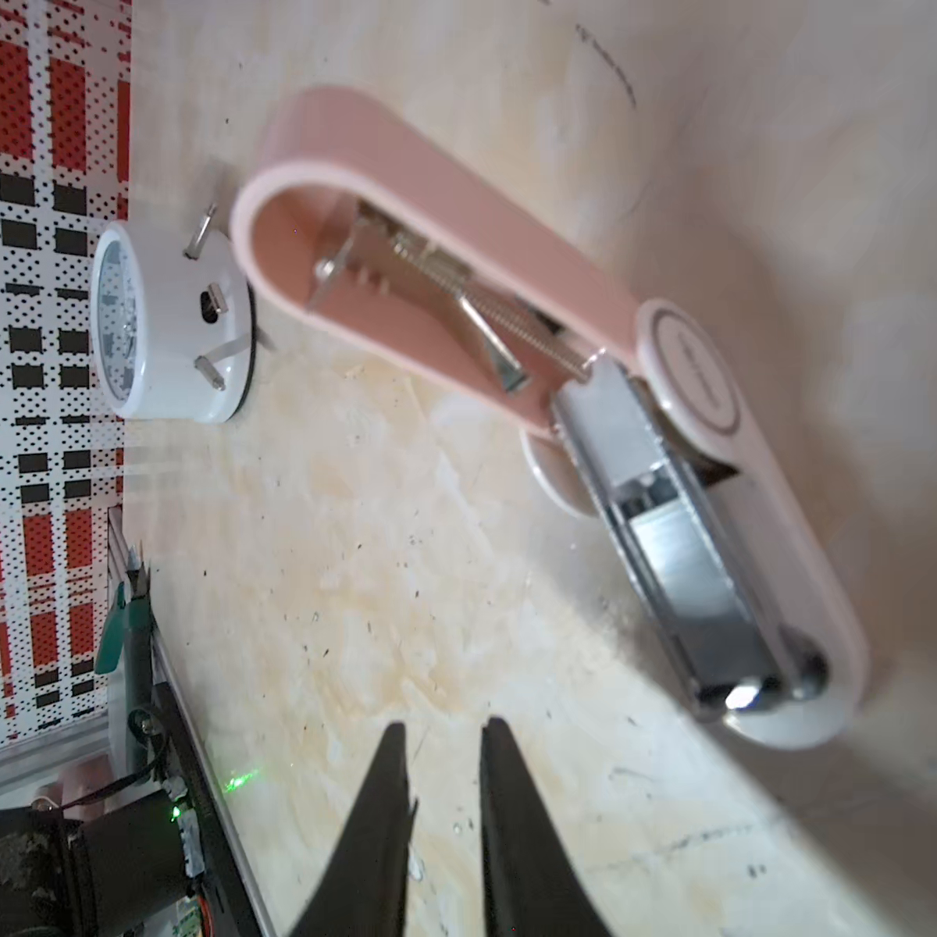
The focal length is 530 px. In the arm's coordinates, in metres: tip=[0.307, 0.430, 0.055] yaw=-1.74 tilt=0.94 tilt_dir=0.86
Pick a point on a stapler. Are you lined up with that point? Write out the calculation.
Stapler: pixel (612, 430)
Spot straight below the gripper: (566, 688)
Offset right in the image ≈ 0.024 m
Offset up in the image ≈ 0.055 m
Image right, in the arm's axes = (cos(yaw), sin(yaw)) = (cos(-1.74), sin(-1.74)) = (-0.168, -0.986)
Image up, in the arm's axes = (-sin(yaw), cos(yaw)) = (0.986, -0.168)
Move = offset right × image right + offset up × image up = 0.024 × (-0.168, -0.986) + 0.055 × (0.986, -0.168) = (0.050, -0.033) m
New position = tip + move = (0.307, 0.430) + (0.050, -0.033) = (0.357, 0.397) m
Length of the move = √(0.050² + (-0.033)²) = 0.060 m
Lined up (within 0.02 m)? 0.060 ≥ 0.02, so no
